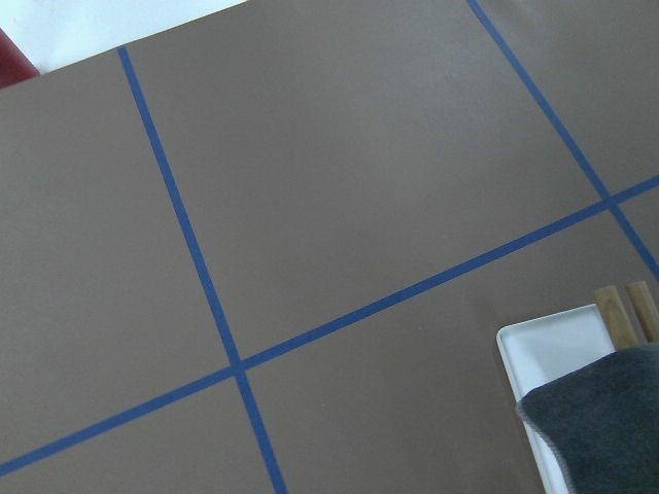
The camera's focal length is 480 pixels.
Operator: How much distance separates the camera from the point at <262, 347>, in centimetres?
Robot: 44.3
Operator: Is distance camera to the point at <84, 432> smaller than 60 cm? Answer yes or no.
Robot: yes
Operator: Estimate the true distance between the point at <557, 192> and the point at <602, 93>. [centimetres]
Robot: 13.7
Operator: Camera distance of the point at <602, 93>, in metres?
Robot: 0.524
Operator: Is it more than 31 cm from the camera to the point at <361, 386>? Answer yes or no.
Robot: yes
